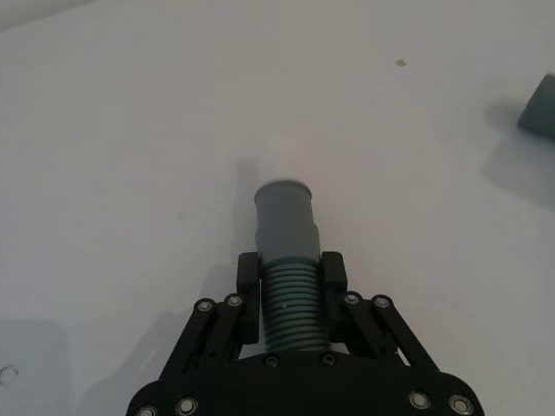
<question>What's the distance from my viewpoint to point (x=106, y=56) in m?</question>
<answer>0.231 metres.</answer>
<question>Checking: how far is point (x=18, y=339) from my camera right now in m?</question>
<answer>0.143 metres.</answer>
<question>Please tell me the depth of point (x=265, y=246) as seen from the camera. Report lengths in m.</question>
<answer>0.149 metres.</answer>
